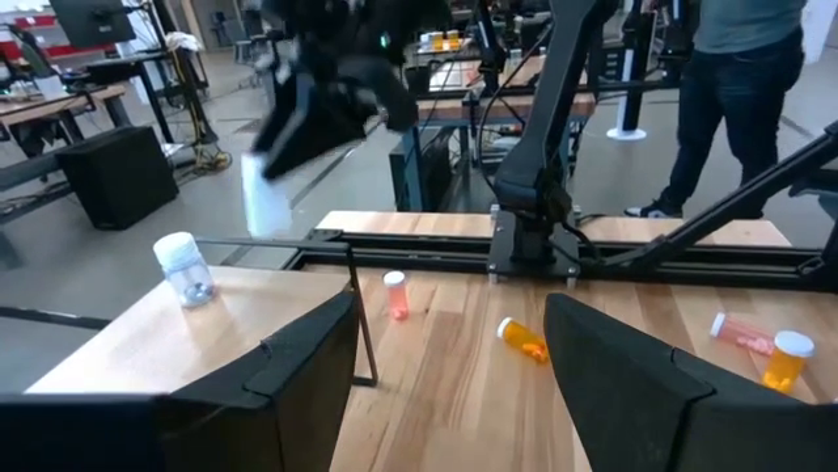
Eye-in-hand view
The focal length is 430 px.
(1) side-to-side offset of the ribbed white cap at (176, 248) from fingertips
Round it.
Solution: Around 9 in to the left.
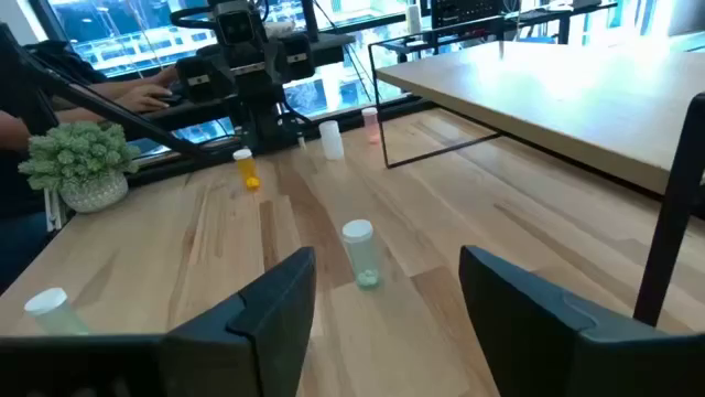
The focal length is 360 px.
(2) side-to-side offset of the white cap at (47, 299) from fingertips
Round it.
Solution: Around 11 in to the left.
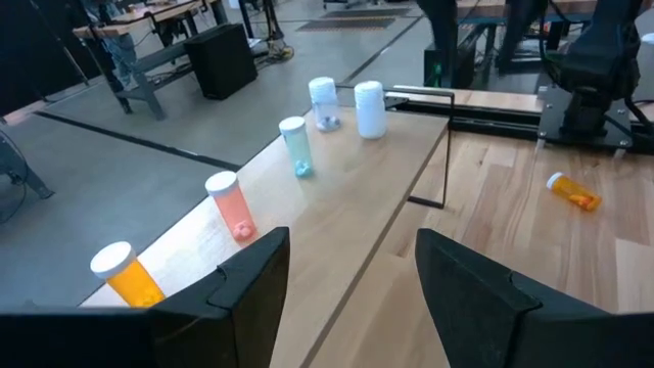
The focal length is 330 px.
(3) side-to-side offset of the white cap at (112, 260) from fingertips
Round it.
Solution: Around 6 in to the left.
